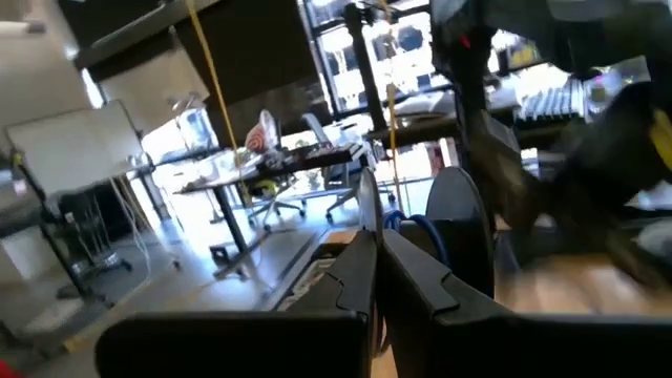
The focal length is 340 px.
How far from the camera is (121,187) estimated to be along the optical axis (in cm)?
472.5

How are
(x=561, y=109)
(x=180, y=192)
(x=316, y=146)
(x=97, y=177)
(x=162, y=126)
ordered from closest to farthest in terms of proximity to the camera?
(x=561, y=109) < (x=316, y=146) < (x=180, y=192) < (x=97, y=177) < (x=162, y=126)

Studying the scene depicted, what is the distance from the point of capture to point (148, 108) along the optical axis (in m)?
4.590

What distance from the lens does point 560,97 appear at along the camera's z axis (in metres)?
1.049

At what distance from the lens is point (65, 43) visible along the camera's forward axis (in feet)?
13.966

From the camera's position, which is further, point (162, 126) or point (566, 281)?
point (162, 126)

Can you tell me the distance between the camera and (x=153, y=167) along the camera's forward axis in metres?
4.856

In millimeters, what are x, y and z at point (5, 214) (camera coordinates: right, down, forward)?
(-2783, 187, 2805)

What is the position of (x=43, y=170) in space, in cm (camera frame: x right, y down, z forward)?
(-309.3, -22.8, 351.1)

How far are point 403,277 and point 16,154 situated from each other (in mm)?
3973

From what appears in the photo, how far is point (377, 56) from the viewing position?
110.8 centimetres

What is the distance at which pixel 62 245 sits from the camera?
3401 mm

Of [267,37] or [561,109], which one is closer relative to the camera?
[561,109]

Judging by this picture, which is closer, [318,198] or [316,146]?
[316,146]

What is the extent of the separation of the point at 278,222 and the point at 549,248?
3.443 meters

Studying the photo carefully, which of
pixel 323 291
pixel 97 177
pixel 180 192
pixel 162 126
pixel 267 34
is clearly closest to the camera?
pixel 323 291

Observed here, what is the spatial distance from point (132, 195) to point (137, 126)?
98.7cm

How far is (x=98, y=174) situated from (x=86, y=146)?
34.9 cm

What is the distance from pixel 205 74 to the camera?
4087 mm

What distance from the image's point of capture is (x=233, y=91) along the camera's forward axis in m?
3.884

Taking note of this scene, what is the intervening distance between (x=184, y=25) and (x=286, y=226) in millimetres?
2627

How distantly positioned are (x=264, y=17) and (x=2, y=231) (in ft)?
9.805

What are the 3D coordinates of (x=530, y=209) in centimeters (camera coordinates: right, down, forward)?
(15.2, 1.4, 26.7)
